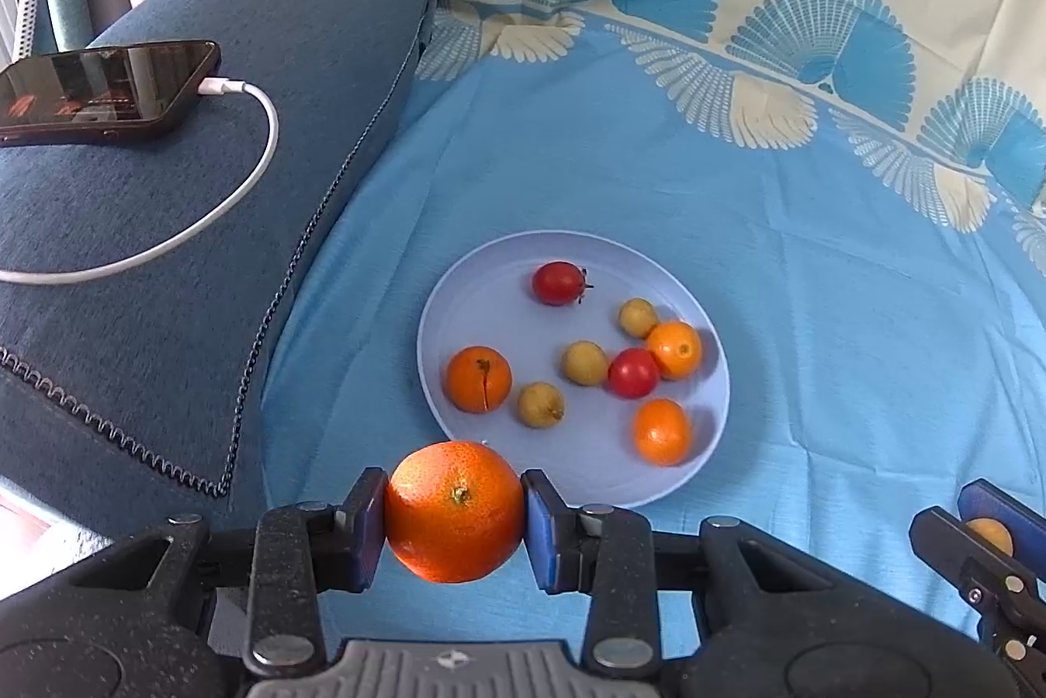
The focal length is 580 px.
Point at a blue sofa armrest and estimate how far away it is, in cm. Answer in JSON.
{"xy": [109, 400], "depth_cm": 19.2}
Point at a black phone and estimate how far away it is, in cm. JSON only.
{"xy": [130, 92], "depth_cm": 22.5}
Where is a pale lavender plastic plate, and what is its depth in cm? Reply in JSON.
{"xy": [483, 302], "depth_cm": 36.2}
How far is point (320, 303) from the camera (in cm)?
36.4
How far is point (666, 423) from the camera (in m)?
0.301
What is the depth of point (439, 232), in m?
0.406
